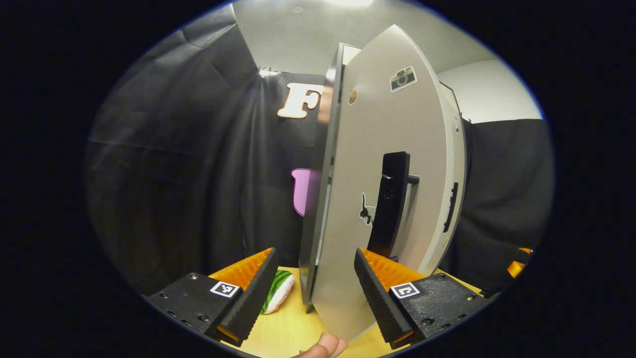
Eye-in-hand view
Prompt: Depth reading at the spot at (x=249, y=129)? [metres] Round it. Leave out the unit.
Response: 0.79

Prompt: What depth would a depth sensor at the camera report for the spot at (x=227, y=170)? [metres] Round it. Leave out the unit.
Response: 0.68

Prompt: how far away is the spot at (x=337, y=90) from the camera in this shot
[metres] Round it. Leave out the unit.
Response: 0.31

